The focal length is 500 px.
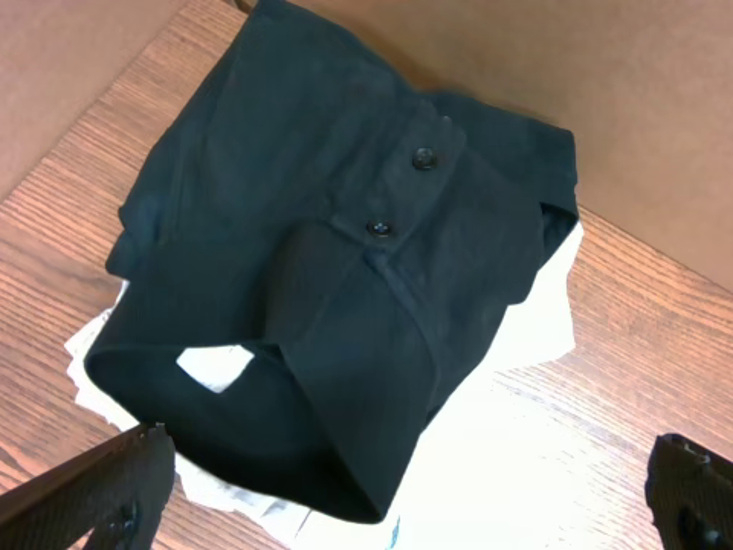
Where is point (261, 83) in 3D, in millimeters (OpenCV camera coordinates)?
(-52, -96, 255)

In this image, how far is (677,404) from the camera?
381 millimetres

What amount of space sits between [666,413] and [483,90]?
294 millimetres

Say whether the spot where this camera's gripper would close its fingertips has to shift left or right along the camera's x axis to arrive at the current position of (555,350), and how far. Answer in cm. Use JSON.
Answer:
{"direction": "right", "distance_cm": 12.2}

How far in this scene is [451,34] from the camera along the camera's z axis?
0.322 meters

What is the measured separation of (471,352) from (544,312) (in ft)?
0.309

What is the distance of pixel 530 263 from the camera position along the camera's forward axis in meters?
0.248

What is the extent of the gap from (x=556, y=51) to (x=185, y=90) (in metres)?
0.302

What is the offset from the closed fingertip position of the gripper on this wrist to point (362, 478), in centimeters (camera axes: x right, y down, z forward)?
(-1.0, 5.3, 11.6)

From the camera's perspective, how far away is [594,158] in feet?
1.151

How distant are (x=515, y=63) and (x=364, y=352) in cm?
21.4

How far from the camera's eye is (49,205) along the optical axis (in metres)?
0.395

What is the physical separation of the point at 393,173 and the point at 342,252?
0.139ft

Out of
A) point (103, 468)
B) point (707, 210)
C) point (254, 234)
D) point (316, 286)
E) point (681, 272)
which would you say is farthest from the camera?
point (681, 272)

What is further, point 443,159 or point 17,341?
point 17,341

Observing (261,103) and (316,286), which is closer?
(316,286)

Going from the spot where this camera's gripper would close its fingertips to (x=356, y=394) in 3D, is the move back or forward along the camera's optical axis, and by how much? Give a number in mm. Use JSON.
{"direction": "forward", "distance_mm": 129}

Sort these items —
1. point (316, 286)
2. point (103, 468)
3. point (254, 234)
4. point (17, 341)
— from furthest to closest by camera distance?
1. point (17, 341)
2. point (254, 234)
3. point (316, 286)
4. point (103, 468)

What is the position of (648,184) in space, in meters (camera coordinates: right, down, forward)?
(0.205, -0.066, 0.342)

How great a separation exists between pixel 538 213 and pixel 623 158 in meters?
0.132

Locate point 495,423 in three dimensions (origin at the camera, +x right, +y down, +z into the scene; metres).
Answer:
(0.098, 0.113, 0.369)

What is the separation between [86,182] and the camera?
40.2cm

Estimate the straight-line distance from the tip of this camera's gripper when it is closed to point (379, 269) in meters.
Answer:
0.131

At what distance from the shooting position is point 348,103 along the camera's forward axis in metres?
0.242

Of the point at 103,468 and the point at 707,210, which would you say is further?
the point at 707,210

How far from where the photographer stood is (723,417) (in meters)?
0.380

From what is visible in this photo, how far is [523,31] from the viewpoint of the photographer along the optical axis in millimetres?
284
